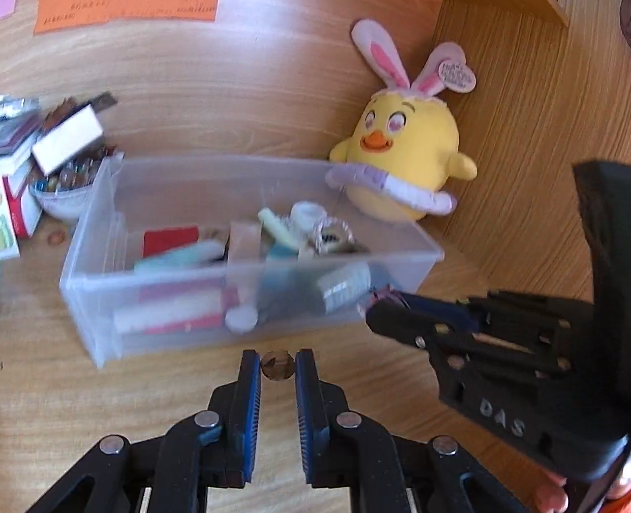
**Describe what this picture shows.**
Black robotic grippers reach over a wooden surface where a clear plastic bin of small items sits near a yellow plush chick with bunny ears and a bowl of odds and ends.

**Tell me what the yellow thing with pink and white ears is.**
It is a plush toy chick wearing bunny ears.

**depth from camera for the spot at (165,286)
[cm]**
around 14.7 centimetres

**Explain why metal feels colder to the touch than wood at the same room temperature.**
Metal conducts heat away from your skin faster than wood does.

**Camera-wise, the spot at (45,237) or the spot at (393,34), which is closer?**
the spot at (45,237)

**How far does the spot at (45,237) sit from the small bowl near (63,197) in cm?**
around 6.1 centimetres

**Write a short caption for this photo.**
Robot grippers beside a clear storage bin

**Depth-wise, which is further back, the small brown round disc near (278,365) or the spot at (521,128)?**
the spot at (521,128)

